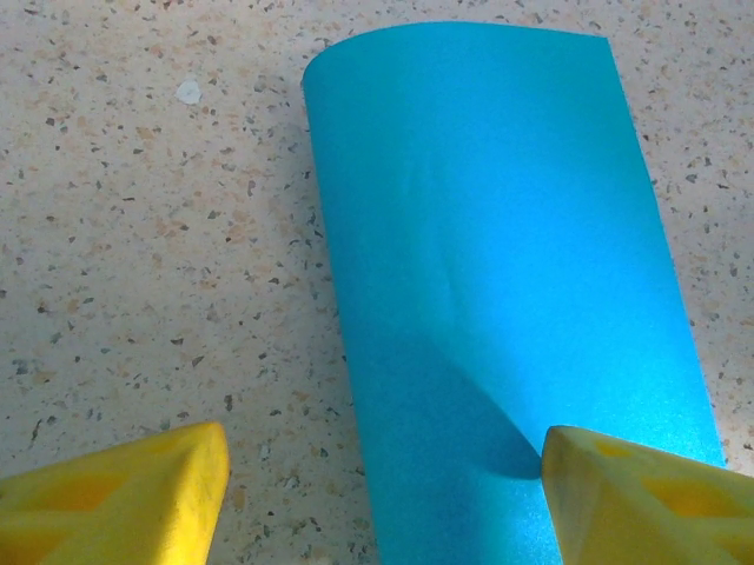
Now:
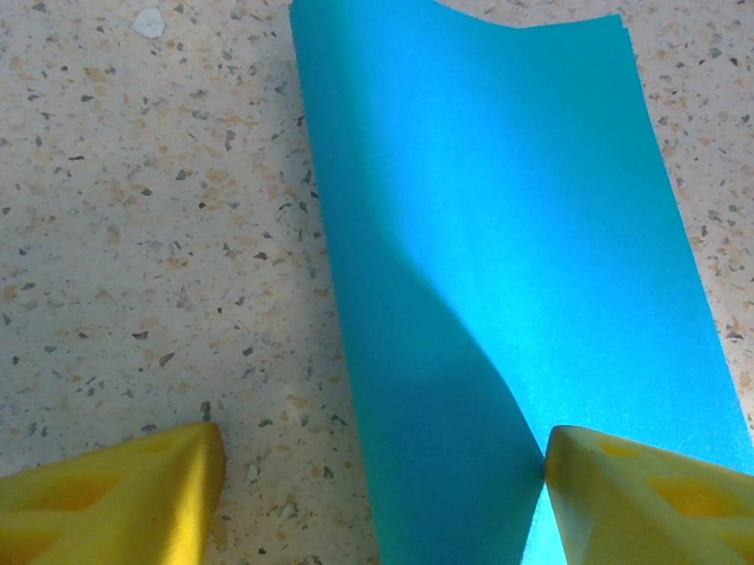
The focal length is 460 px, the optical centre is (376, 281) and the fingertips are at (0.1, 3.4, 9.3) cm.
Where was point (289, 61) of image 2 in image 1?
[300, 126]
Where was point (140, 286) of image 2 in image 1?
[178, 302]
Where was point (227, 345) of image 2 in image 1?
[246, 350]
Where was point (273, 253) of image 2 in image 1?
[284, 279]
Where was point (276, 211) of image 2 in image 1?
[287, 245]
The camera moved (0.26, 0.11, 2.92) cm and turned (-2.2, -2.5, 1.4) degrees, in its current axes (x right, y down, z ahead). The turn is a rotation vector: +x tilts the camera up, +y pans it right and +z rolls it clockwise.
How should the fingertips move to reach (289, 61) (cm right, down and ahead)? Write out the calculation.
Same point in image 1: (300, 126)
Lens distortion: small
Corrected for the turn = (300, 126) rotated by (2.2, 2.5, -1.4) degrees = (316, 109)
Disparity in y = 109 - 61 = 48 px
Pixels from centre = 109 - 281 = -172 px
Depth = (focal length * move down - pixels from centre * move ahead) / disparity = (460 * 0.11 - (-172) * 2.92) / 48 = (50.6 - (-502.24)) / 48 = 552.84 / 48 = 11.5 cm
Right of the camera = (x - centre x) * depth / focal length = (289 - 376) * 11.5 / 460 = -2.2 cm
Down from the camera = (y - centre y) * depth / focal length = (61 - 281) * 11.5 / 460 = -5.5 cm
From the fingertips = (right, down, depth) - fingertips = (-2.2, -5.5, 11.5) - (0.1, 3.4, 9.3) = (-2.3, -8.9, 2.2) cm
If I closed now, would that point be between the fingertips? no
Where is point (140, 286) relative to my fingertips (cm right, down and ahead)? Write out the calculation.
Same point in image 1: (178, 302)
Lens distortion: small
Corrected for the turn = (178, 302) rotated by (2.2, 2.5, -1.4) degrees = (202, 289)
Disparity in x = 202 - 140 = 62 px
Pixels from centre = 202 - 376 = -174 px
Depth = (focal length * move right - pixels from centre * move ahead) / disparity = (460 * 0.26 - (-174) * 2.92) / 62 = (119.6 - (-508.08)) / 62 = 627.68 / 62 = 10.1 cm
Right of the camera = (x - centre x) * depth / focal length = (140 - 376) * 10.1 / 460 = -5.2 cm
Down from the camera = (y - centre y) * depth / focal length = (286 - 281) * 10.1 / 460 = 0.1 cm
From the fingertips = (right, down, depth) - fingertips = (-5.2, 0.1, 10.1) - (0.1, 3.4, 9.3) = (-5.3, -3.3, 0.8) cm
If I closed now, would that point be between the fingertips? no
